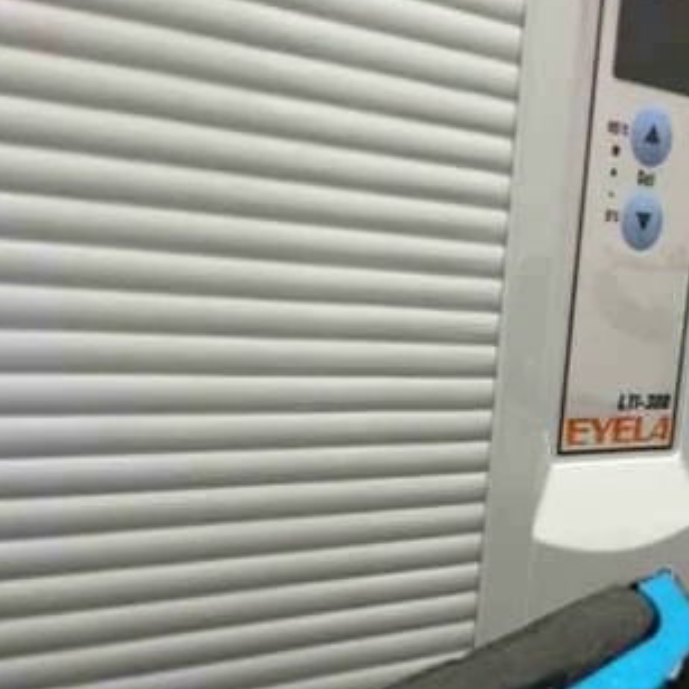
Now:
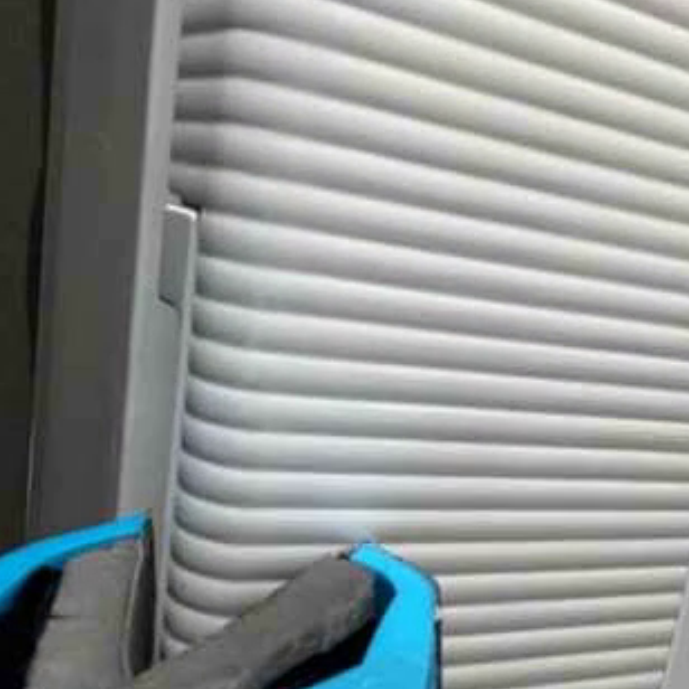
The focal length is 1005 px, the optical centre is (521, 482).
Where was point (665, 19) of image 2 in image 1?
out of view
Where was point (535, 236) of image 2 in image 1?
[243, 184]
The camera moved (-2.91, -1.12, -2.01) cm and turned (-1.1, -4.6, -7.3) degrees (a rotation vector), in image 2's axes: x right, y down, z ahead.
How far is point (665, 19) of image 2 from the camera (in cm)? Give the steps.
Match in image 1: out of view, so can't triangulate
Depth ~ 19.4 cm
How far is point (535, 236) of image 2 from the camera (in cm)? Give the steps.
Match in image 1: (243, 184)
Lens distortion: small
Without the rotation = (243, 184) rotated by (1.1, 4.6, 7.3) degrees = (367, 141)
Disparity in x = 367 - 535 = -168 px
Pixels from centre = 367 - 521 = -154 px
Depth = (focal length * move right - pixels from centre * move ahead) / disparity = (1005 * (-2.91) - (-154) * (-2.01)) / (-168) = (-2924.55 - 309.54) / (-168) = -3234.09 / (-168) = 19.3 cm
